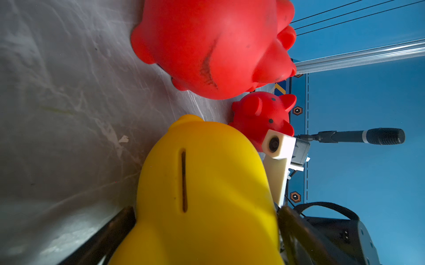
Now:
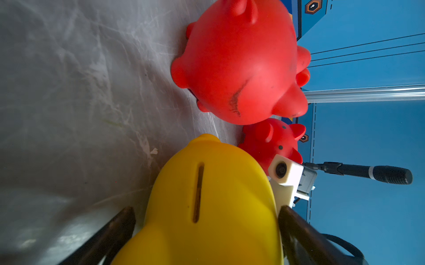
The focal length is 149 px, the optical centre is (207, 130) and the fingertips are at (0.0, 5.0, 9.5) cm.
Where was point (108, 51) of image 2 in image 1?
[32, 19]
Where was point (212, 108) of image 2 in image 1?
[185, 83]
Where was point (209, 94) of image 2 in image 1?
[175, 64]
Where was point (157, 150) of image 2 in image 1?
[127, 138]
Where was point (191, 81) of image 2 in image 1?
[156, 52]
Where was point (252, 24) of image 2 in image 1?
out of view
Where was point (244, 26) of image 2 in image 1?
out of view
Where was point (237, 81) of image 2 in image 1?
[204, 42]
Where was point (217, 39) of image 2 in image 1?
out of view
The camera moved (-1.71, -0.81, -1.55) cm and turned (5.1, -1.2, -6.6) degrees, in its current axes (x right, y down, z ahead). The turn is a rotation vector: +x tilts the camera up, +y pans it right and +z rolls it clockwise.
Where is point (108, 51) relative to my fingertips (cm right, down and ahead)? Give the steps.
Same point in image 1: (32, 19)
Lens distortion: small
Without the rotation = (32, 19) rotated by (-5.1, 1.2, 6.6) degrees = (62, 23)
Shift in x = 62 - 108 = -46 px
Pixels from centre = 62 - 207 = -145 px
Depth = (focal length * move right - pixels from centre * move ahead) / shift = (149 * (-1.71) - (-145) * (-1.55)) / (-46) = (-254.79 - 224.75) / (-46) = -479.54 / (-46) = 10.4 cm
Right of the camera ≈ -7.0 cm
Down from the camera ≈ -5.2 cm
From the fingertips = (right, down, depth) - fingertips = (-7.0, -5.2, 10.4) - (0.0, 5.0, 9.5) = (-7.0, -10.2, 0.9) cm
Would the fingertips close on that exact spot? no
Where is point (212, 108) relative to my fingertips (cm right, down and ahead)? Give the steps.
Same point in image 1: (185, 83)
Lens distortion: small
Without the rotation = (185, 83) rotated by (-5.1, 1.2, 6.6) degrees = (193, 95)
Shift in x = 193 - 212 = -19 px
Pixels from centre = 193 - 207 = -14 px
Depth = (focal length * move right - pixels from centre * move ahead) / shift = (149 * (-1.71) - (-14) * (-1.55)) / (-19) = (-254.79 - 21.7) / (-19) = -276.49 / (-19) = 14.6 cm
Right of the camera ≈ 0.5 cm
Down from the camera ≈ -2.0 cm
From the fingertips = (right, down, depth) - fingertips = (0.5, -2.0, 14.6) - (0.0, 5.0, 9.5) = (0.5, -7.0, 5.1) cm
Would the fingertips close on that exact spot? no
